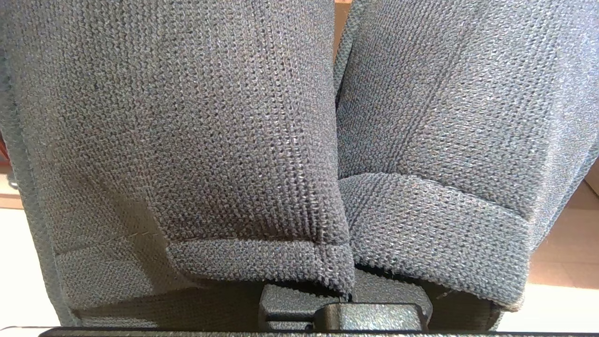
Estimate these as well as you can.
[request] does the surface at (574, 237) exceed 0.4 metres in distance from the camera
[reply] yes
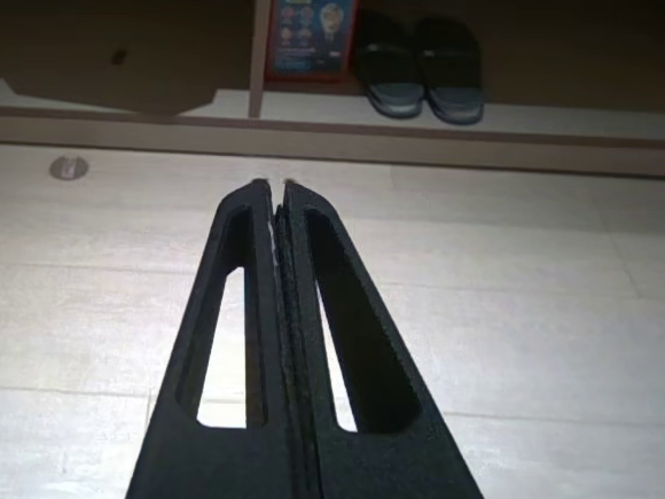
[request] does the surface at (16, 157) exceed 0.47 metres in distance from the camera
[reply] yes
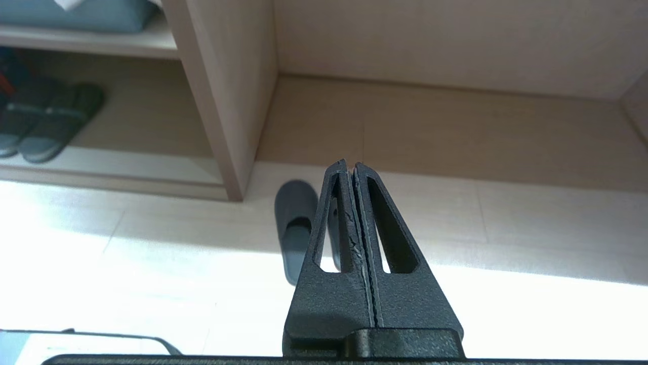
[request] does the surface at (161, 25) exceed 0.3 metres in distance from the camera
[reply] yes
